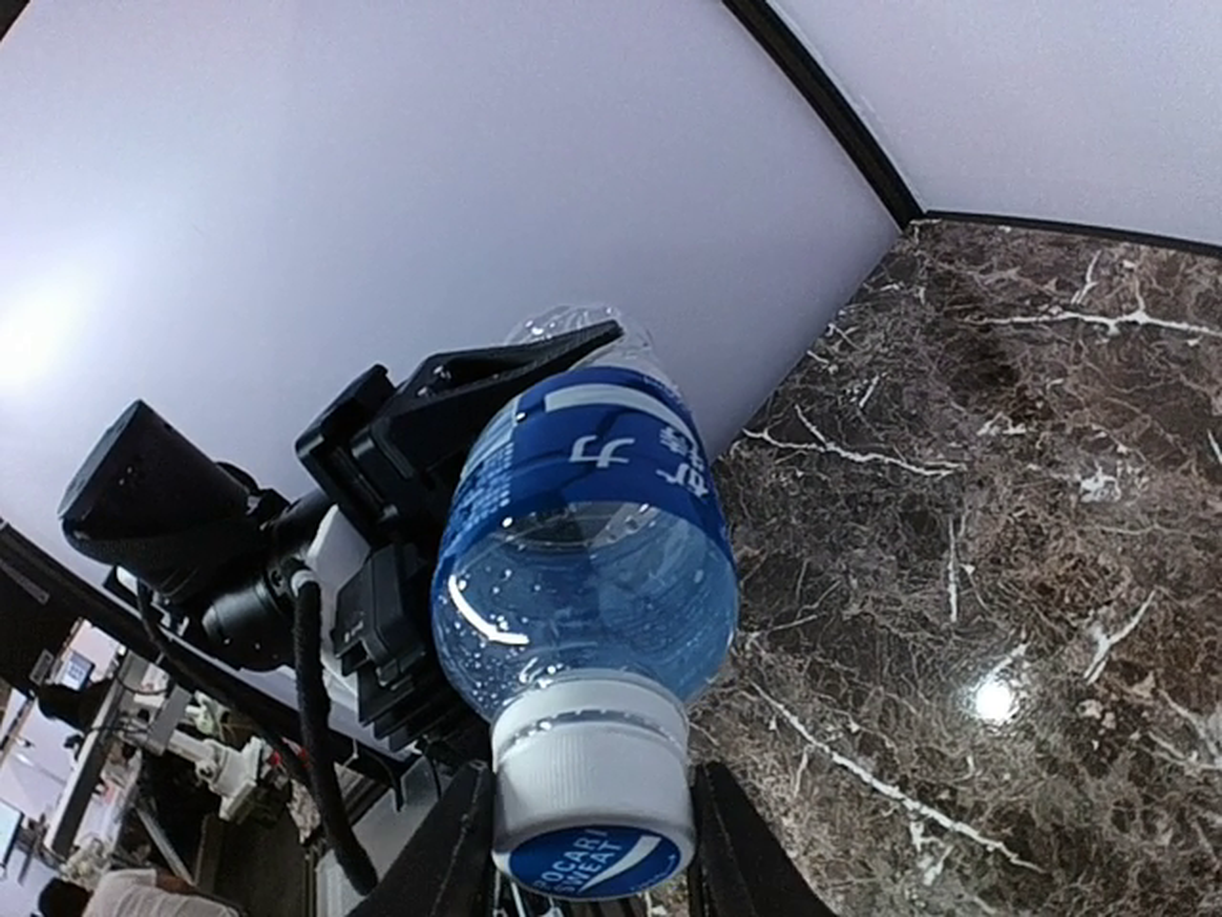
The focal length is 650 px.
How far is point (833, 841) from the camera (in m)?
0.36
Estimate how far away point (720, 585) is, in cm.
11.6
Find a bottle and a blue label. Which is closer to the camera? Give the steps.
Bottle: pixel (587, 583), depth: about 11.0 cm
Blue label: pixel (587, 864), depth: about 7.9 cm
Comparison: 7.9 < 11.0
Answer: blue label
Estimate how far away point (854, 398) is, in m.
0.61
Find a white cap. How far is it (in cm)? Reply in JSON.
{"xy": [596, 822], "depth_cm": 7.5}
